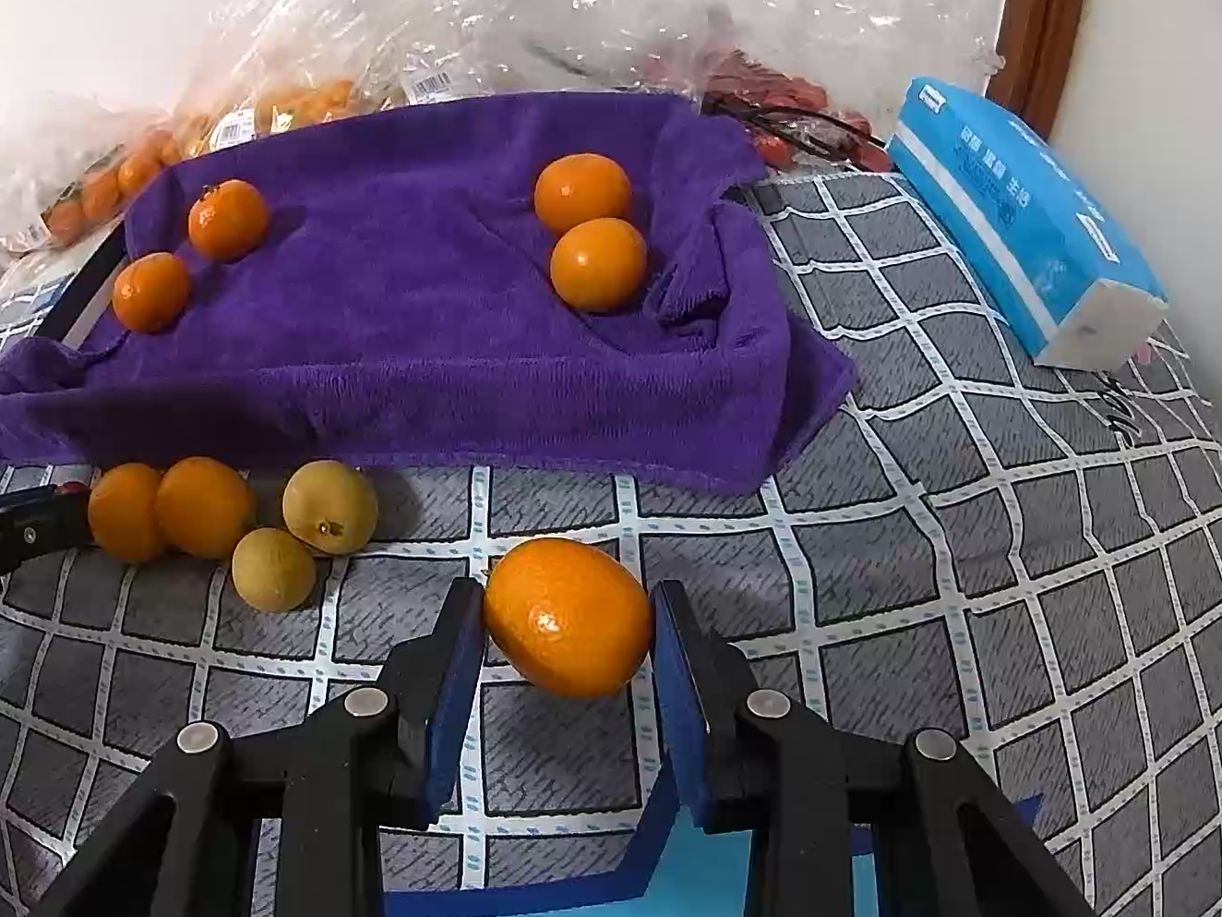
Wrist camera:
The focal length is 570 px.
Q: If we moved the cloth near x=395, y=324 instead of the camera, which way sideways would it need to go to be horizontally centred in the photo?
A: Right.
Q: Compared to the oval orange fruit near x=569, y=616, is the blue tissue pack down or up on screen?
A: Up.
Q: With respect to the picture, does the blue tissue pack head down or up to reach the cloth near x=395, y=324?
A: Down.
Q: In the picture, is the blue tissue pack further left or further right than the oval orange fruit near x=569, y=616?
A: Right.
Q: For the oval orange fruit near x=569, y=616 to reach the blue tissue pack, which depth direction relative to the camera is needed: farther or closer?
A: Farther.
